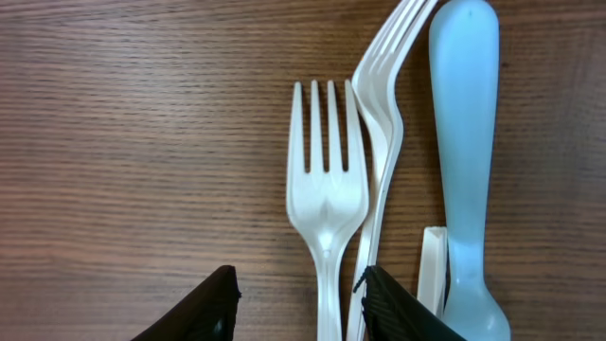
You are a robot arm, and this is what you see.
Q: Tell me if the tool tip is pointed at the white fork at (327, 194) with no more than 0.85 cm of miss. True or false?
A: False.
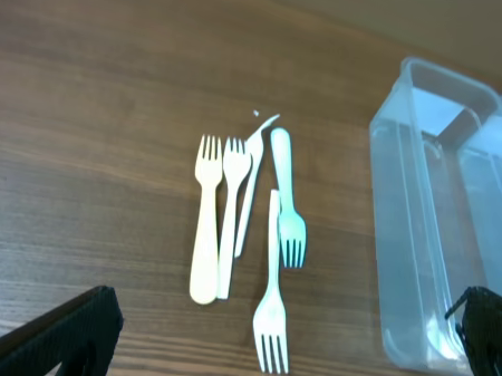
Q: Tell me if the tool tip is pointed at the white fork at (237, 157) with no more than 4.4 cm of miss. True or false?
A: False.
